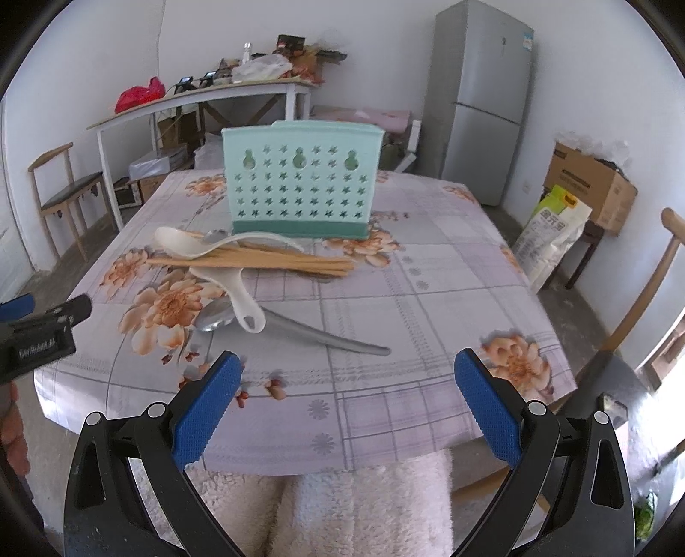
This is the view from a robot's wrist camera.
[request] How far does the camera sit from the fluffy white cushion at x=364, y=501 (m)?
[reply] approximately 0.125m
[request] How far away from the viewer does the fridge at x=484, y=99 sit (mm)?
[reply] approximately 1266mm
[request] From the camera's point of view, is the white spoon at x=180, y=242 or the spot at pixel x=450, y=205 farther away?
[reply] the spot at pixel x=450, y=205
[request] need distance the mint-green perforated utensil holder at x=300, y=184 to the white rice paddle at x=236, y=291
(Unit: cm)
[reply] approximately 14.4cm
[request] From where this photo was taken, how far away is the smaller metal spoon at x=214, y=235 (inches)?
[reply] approximately 11.6in
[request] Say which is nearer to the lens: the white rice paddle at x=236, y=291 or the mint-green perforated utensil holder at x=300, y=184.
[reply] the white rice paddle
